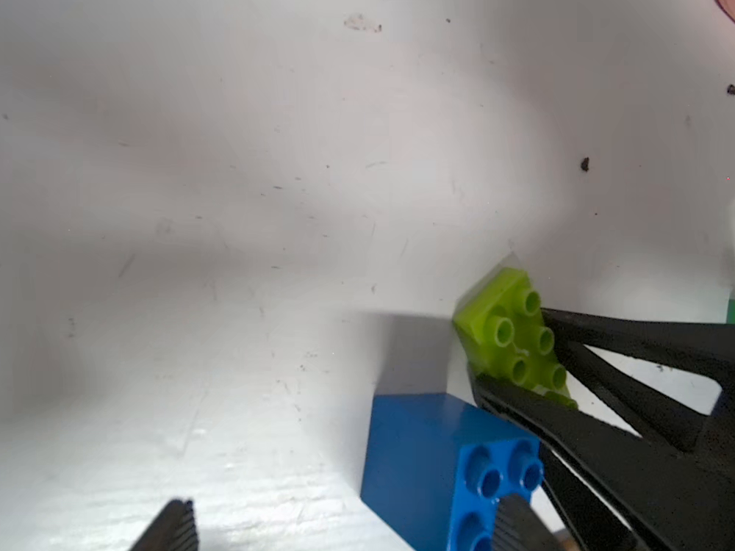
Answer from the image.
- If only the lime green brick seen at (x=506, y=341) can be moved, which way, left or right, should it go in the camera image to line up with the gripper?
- Left.
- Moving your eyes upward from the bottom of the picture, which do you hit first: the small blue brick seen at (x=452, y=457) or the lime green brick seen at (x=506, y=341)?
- The small blue brick.
